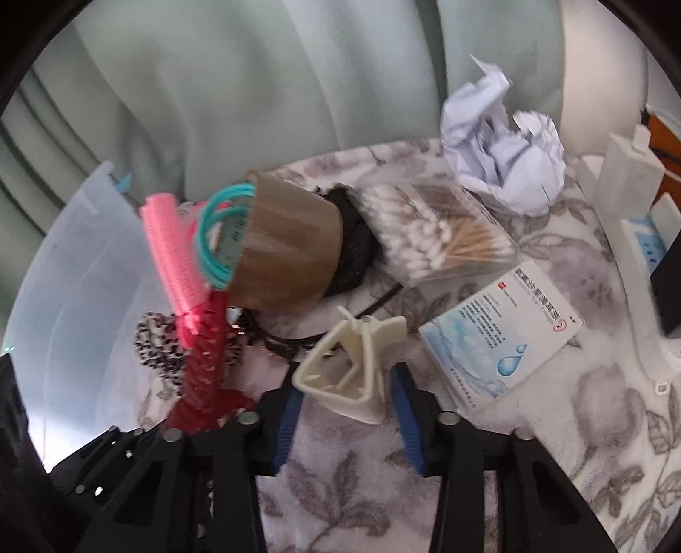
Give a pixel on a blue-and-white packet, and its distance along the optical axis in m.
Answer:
(498, 336), 0.137 m

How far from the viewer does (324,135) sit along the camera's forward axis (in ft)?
0.890

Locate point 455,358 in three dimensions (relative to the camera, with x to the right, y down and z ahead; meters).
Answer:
(0.065, 0.037, 0.141)

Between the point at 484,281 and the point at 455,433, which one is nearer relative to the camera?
the point at 455,433

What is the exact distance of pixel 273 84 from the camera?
217mm

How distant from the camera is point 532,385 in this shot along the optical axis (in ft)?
0.377

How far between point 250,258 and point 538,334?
0.186 meters

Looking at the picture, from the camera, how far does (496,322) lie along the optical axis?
14.2cm

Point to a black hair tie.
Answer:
[353,251]

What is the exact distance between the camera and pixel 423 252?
0.531 ft

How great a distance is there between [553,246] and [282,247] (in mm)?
199

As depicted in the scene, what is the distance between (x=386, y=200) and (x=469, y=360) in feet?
0.381

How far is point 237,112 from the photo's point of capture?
255mm

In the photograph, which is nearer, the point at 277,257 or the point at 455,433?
the point at 455,433

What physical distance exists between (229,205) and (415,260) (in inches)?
5.55

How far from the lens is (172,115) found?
0.254 metres

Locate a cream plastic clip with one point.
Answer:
(353, 370)

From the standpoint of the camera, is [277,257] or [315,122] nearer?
[277,257]

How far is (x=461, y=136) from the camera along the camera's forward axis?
0.161 metres

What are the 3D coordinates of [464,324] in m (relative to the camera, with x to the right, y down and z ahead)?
(0.074, 0.018, 0.148)
